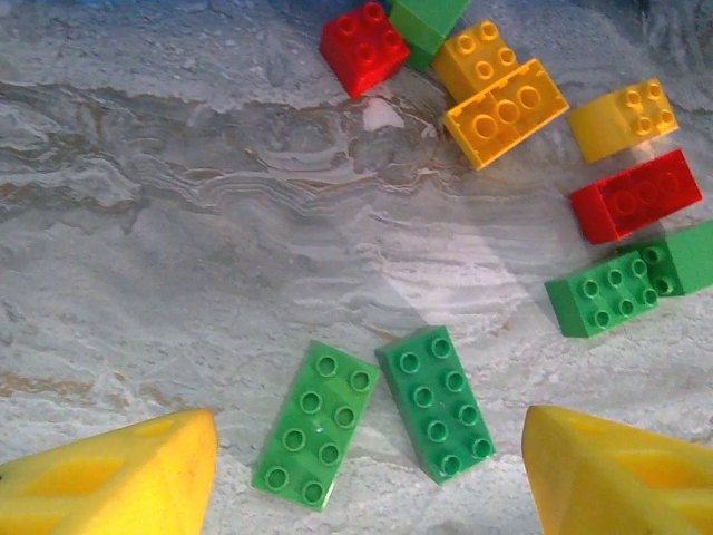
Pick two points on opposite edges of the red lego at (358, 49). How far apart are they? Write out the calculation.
Real size ≈ 3.5 cm
Edges: (331, 67), (392, 28)
Size in the image = √((392 - 331)² + (67 - 28)²) = 72 px
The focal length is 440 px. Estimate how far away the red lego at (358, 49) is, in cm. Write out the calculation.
Depth = focal length × real size / size in the image = 440 × 3.5 / 72 = 21.4 cm
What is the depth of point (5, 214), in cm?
18.4
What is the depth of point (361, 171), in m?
0.221
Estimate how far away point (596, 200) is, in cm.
22.9
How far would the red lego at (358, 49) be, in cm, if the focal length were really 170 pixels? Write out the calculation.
Depth = focal length × real size / size in the image = 170 × 3.5 / 72 = 8.3 cm
